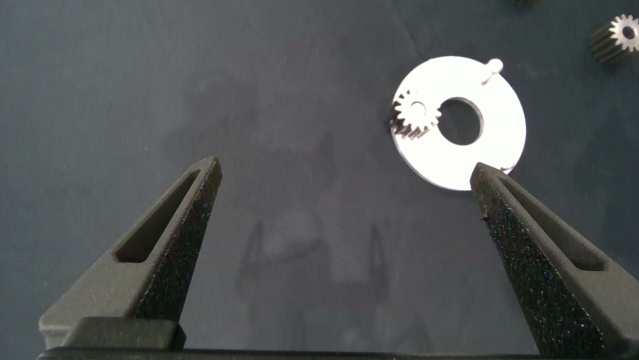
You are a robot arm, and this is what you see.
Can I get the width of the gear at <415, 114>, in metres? Best guess: 0.040 m.
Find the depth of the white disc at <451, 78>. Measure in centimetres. 33.3 cm or so.
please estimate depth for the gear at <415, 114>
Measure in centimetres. It's roughly 29.2 cm from the lens.
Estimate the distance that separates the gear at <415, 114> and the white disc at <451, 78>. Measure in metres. Estimated: 0.079 m.
